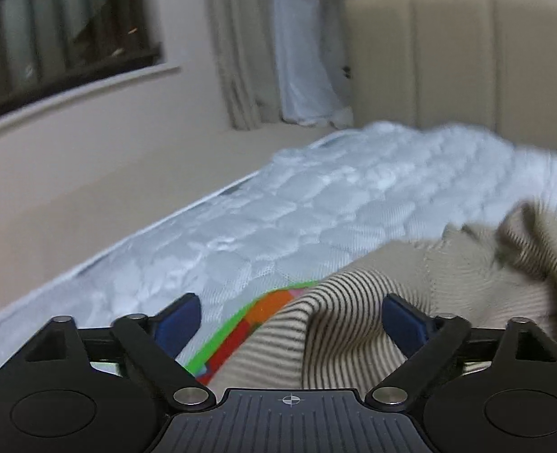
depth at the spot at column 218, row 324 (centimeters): 27.0
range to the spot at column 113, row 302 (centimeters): 31.9
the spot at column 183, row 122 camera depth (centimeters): 136.7
